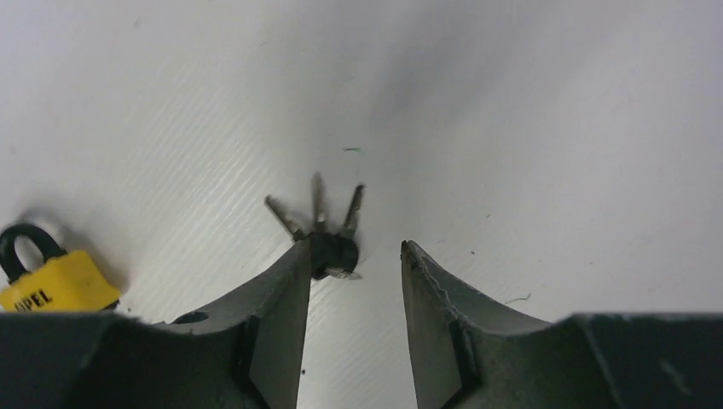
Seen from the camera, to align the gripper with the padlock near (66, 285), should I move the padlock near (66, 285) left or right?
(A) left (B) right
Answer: B
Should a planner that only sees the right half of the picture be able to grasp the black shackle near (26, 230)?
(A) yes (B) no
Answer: B
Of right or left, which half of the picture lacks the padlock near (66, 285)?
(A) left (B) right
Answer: B
